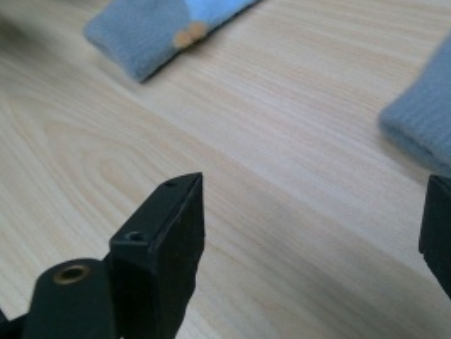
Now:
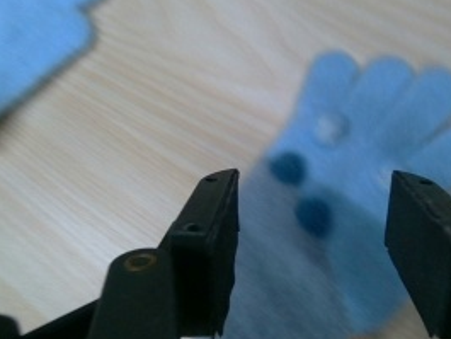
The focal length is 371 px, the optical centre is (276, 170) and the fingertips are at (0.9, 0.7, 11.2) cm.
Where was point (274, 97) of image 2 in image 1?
out of view
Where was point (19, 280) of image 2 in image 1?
[225, 144]
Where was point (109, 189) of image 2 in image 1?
[308, 73]
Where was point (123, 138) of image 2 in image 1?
[317, 39]
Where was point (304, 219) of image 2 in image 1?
out of view
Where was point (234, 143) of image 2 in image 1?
[421, 31]
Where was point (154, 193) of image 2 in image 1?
[351, 71]
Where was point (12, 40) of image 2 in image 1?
out of view
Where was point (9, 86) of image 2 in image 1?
[222, 6]
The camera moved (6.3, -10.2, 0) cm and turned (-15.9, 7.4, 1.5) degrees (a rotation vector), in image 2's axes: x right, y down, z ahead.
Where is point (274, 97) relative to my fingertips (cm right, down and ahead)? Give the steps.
Match in image 1: out of view, so can't triangulate
Depth by eye ≈ 15.5 cm
Right of the camera = (x − centre x) × depth ÷ focal length = (274 − 276) × 15.5 ÷ 371 = -0.1 cm
Down from the camera = (y − centre y) × depth ÷ focal length = (97 − 170) × 15.5 ÷ 371 = -3.0 cm
Offset = (right, down, depth) − fingertips = (-0.1, -3.0, 15.5) − (0.9, 0.7, 11.2) = (-1.0, -3.7, 4.3) cm
Between the fingers? no
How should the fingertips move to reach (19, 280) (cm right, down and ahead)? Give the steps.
Match in image 1: (225, 144)
Lens distortion: small
With the camera's turn undone = (225, 144) rotated by (15.9, -7.4, -1.5) degrees = (168, 35)
Parallax in y = 35 − 280 = -245 px
Pixels from centre = 35 − 170 = -135 px
Depth = (focal length × move down − pixels from centre × move ahead) ÷ parallax = (371 × (-10.2) − (-135) × 0) ÷ (-245) = (-3784.2 − 0) ÷ (-245) = -3784.2 ÷ (-245) = 15.4 cm
Right of the camera = (x − centre x) × depth ÷ focal length = (19 − 276) × 15.4 ÷ 371 = -10.7 cm
Down from the camera = (y − centre y) × depth ÷ focal length = (280 − 170) × 15.4 ÷ 371 = 4.6 cm
Offset = (right, down, depth) − fingertips = (-10.7, 4.6, 15.4) − (0.9, 0.7, 11.2) = (-11.6, 3.9, 4.2) cm
Between the fingers? no
